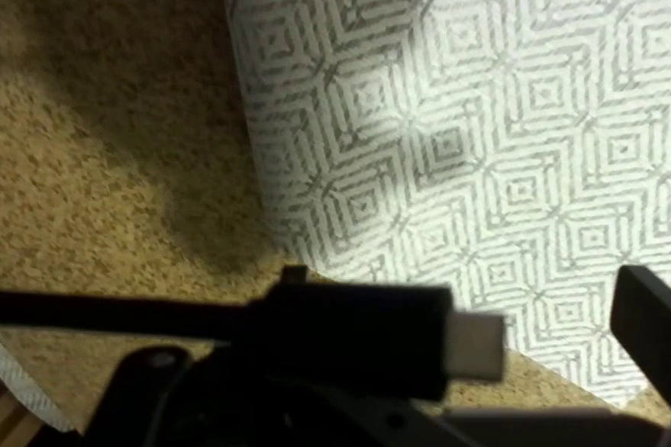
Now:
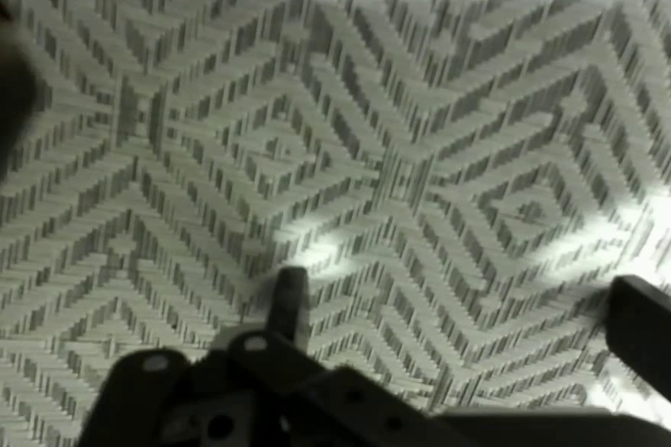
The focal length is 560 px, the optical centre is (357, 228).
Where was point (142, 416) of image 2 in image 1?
on the gripper
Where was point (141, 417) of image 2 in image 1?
on the gripper
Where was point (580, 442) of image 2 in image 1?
on the gripper
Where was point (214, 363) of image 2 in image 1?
on the gripper
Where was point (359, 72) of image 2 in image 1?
[537, 2]
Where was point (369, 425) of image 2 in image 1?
on the gripper
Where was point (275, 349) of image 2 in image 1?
on the gripper
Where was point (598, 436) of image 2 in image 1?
on the gripper
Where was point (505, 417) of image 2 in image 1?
on the gripper
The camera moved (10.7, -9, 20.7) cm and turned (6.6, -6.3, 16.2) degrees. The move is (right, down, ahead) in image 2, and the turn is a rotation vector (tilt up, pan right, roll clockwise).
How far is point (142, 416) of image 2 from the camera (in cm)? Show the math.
Match in image 1: it moves with the camera, so can't triangulate
Depth ≈ 9.3 cm
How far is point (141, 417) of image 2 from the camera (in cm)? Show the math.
Match in image 1: it moves with the camera, so can't triangulate
Depth ≈ 9.2 cm
